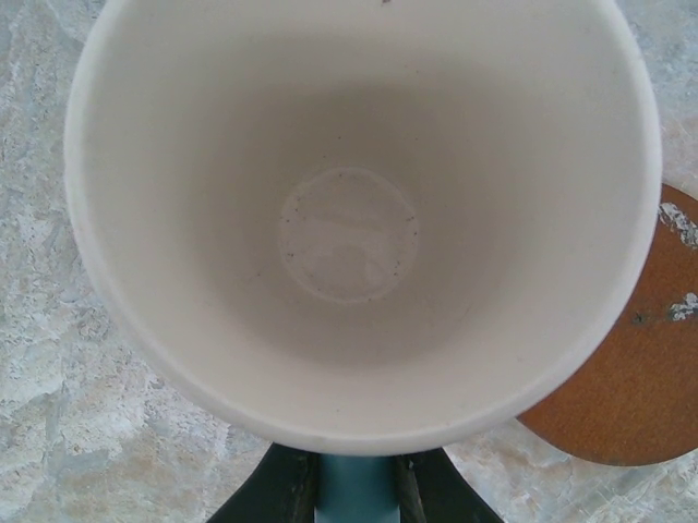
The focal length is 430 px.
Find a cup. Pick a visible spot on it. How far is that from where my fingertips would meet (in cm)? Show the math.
Where the fingertips would meet: at (353, 410), depth ~ 9.6 cm
Cup: at (364, 218), depth ~ 15.9 cm
Ahead = object depth - fingertip depth = 15.9 - 9.6 = 6.3 cm
Right of the fingertips ~ 0.5 cm
Down from the fingertips ~ -5.0 cm
Straight-line distance = sqrt(ahead**2 + right**2 + down**2) = sqrt(6.3**2 + 0.5**2 + (-5.0)**2) = 8.1 cm
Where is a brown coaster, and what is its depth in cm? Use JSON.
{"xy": [626, 411], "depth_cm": 15.7}
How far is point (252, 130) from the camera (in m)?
0.109
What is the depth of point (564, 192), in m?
0.072
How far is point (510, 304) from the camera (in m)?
0.077
